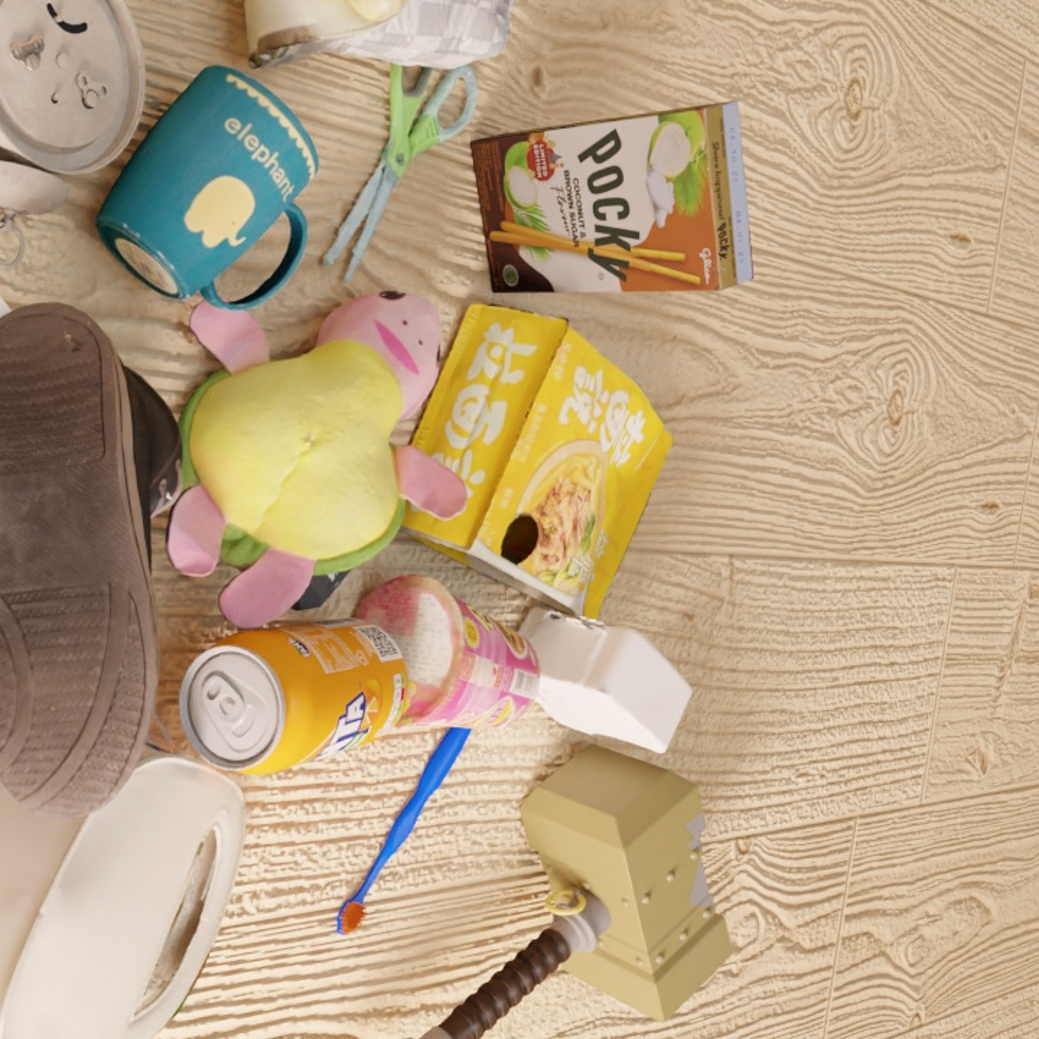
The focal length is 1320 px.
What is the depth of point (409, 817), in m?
0.897
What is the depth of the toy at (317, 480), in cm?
76.5
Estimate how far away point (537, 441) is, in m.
0.876
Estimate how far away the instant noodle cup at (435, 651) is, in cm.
86.4
